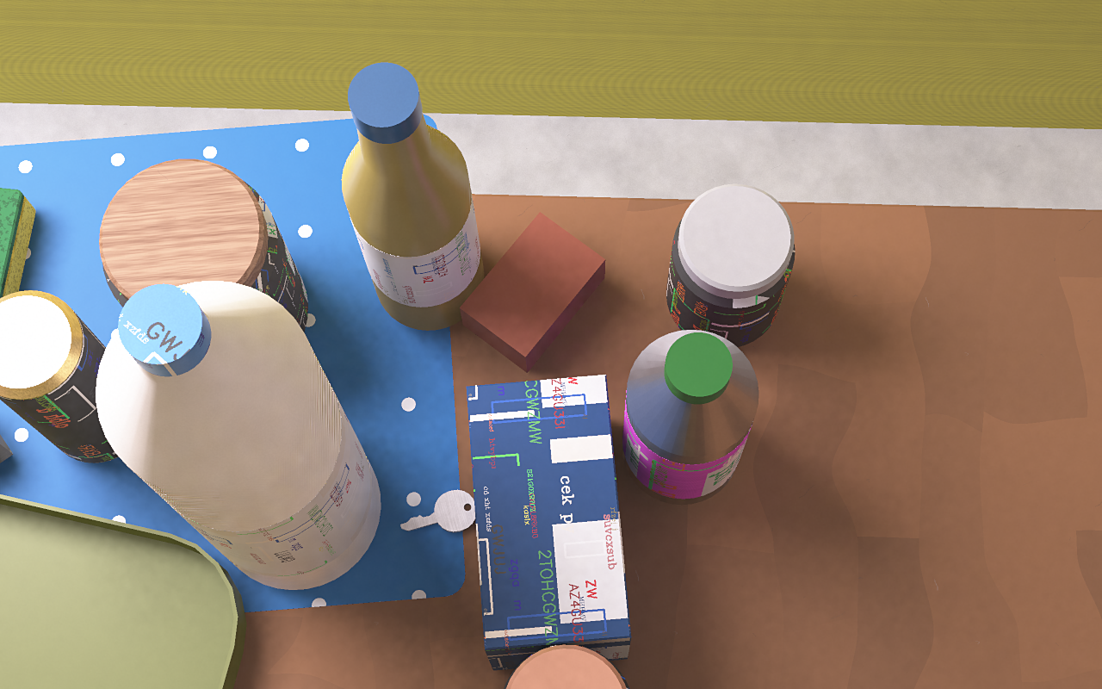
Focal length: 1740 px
**Question:** The point at <164, 368> is how far from the camera? Round it.
**Answer:** 24 in.

**Question:** how far is the bottle near <688, 415> from the jar near <730, 263> in real life
Round it.
**Answer:** 4 in.

**Question:** The block near <533, 292>: how much farther than the point at <310, 493>? Round it.
**Answer:** 7 in.

